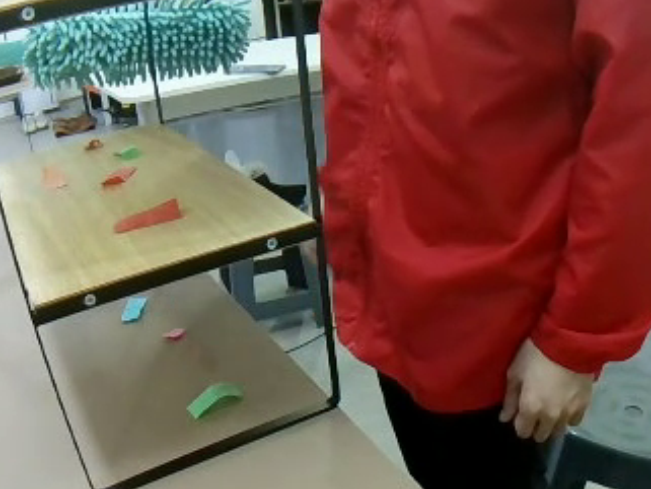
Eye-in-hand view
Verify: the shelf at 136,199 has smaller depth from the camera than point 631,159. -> Nope.
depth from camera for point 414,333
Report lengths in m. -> 0.682 m.
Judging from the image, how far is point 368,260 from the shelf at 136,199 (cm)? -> 25.6 cm.
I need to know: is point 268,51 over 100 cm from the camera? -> Yep.
